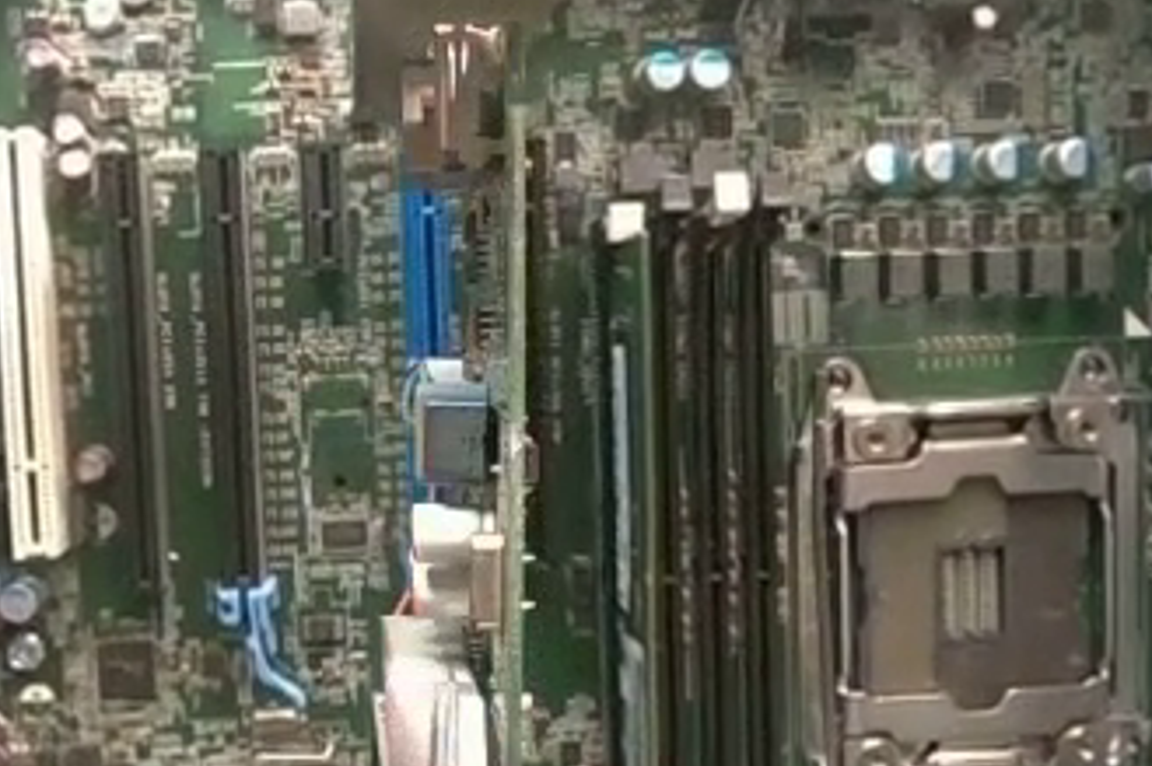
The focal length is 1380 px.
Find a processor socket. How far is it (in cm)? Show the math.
Position in the image: (975, 613)
Edge pixels: (819, 593), (1131, 580)
Size in pixels = sqrt((1131 - 819)**2 + (593 - 580)**2) = 312 px
True size ~ 7.1 cm
Distance from the camera = focal length * true size / size in pixels = 1380 * 7.1 / 312 = 31.4 cm
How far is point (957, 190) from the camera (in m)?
0.291
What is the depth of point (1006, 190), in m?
0.292
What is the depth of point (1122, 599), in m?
0.299
